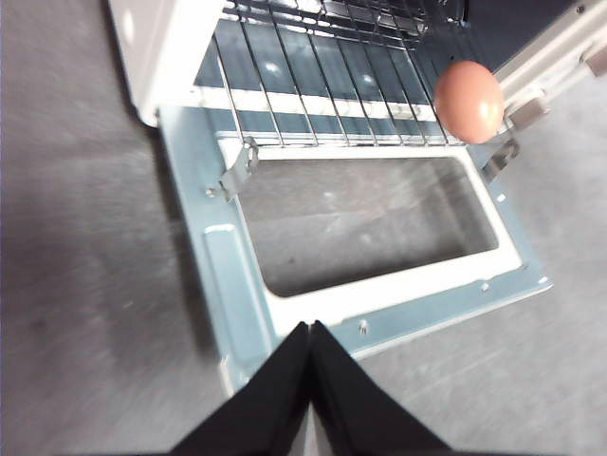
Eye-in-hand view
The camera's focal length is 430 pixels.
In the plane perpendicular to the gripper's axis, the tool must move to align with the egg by 119 mm right and 48 mm up.
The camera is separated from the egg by 328 mm.
